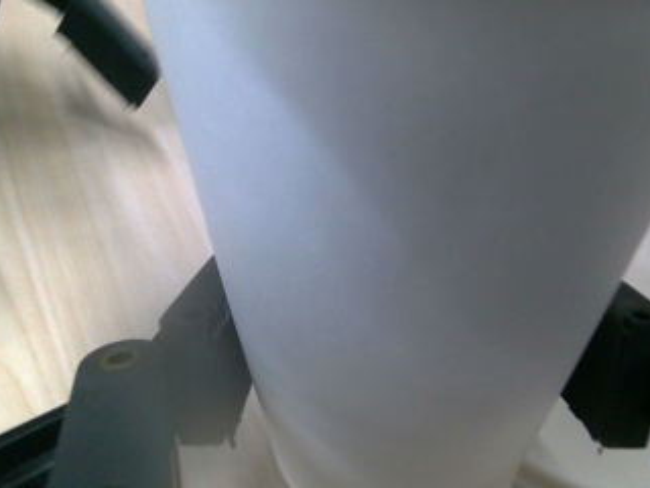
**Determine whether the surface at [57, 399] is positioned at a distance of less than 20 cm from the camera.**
Yes.

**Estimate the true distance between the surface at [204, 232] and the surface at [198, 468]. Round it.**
~8 cm.

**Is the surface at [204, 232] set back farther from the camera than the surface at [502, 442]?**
Yes.

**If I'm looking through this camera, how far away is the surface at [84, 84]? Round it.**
~23 cm.

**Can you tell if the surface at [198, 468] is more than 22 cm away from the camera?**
No.

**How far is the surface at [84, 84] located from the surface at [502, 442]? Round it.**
~24 cm.

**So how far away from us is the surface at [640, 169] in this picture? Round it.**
~4 cm.

